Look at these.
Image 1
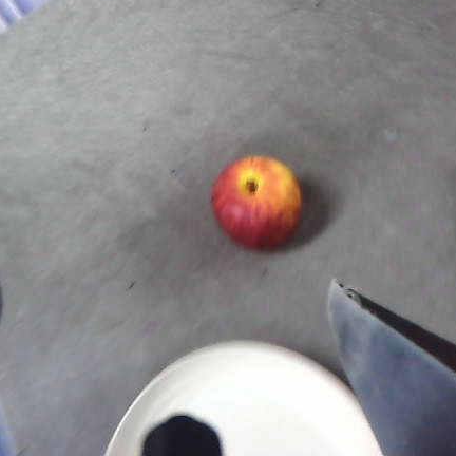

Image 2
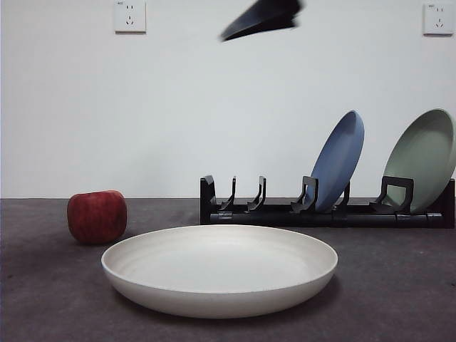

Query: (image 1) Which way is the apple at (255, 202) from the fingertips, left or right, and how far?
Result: In the left-right direction, the apple at (255, 202) is displaced from the claw by 6.1cm to the right.
